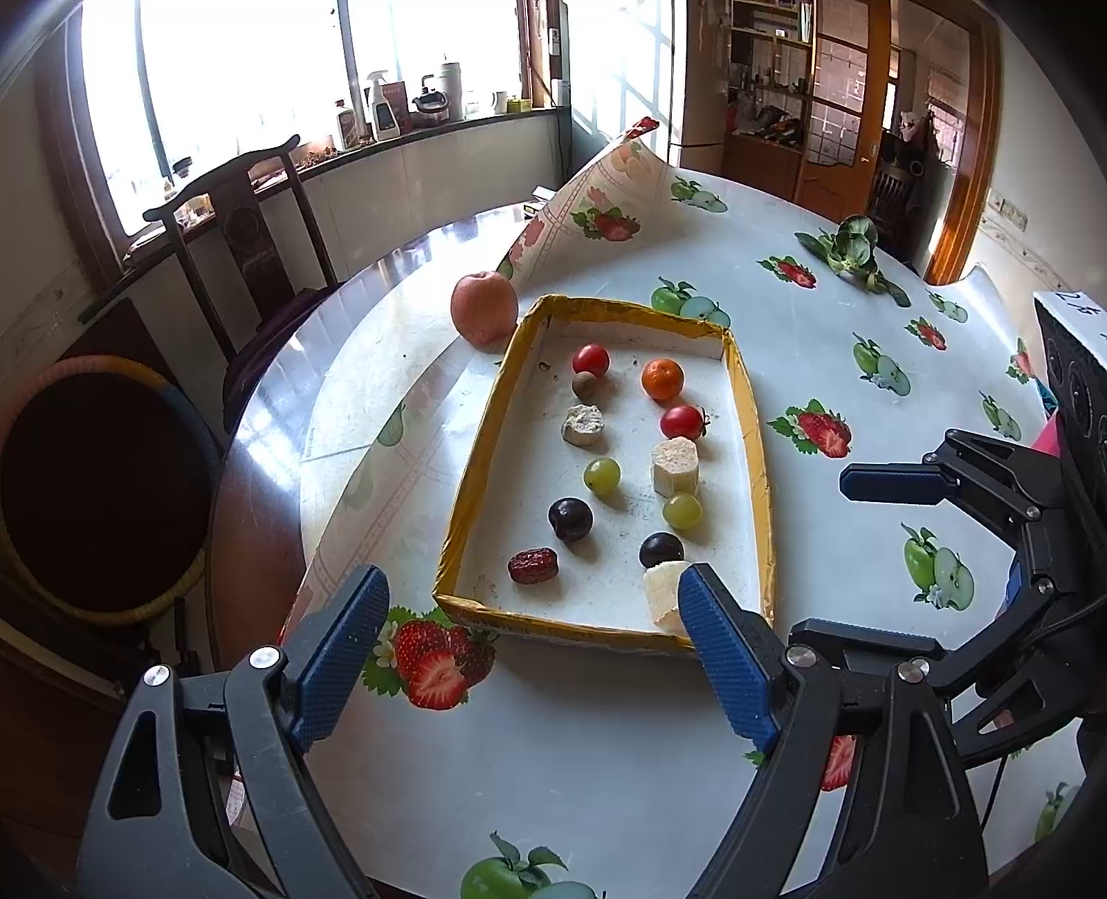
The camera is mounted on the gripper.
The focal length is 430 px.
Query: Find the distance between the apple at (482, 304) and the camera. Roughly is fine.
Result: The distance from the camera to the apple at (482, 304) is 0.38m.
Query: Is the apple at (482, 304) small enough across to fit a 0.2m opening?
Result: yes
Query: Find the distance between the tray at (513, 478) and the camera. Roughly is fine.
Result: In camera coordinates, the tray at (513, 478) has a depth of 0.30m.
